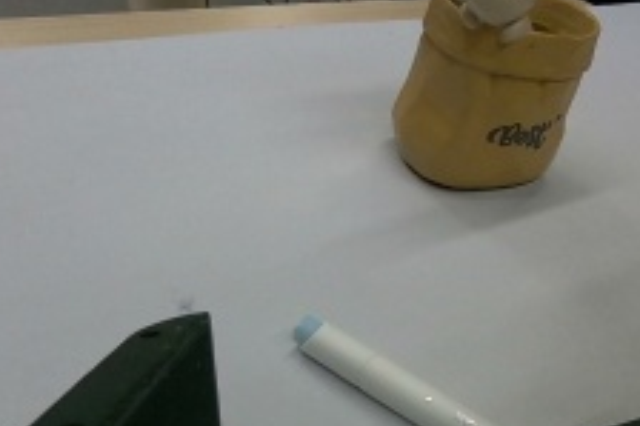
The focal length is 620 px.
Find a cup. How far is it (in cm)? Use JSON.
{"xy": [492, 95], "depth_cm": 26.7}
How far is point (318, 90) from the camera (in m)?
0.359
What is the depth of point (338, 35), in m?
0.426
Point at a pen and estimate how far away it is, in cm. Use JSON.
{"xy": [438, 413], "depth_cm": 18.8}
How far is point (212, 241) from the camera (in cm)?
24.4
